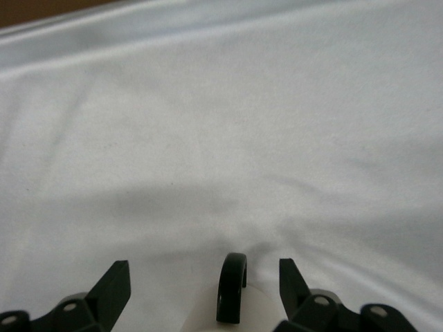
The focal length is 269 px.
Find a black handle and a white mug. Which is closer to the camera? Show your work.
Black handle: pixel (231, 287), depth: about 20.3 cm
White mug: pixel (207, 313), depth: about 23.6 cm
Depths: 20.3 < 23.6
Answer: black handle
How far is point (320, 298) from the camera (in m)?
0.107
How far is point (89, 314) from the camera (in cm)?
10.0
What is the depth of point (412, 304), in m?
0.268
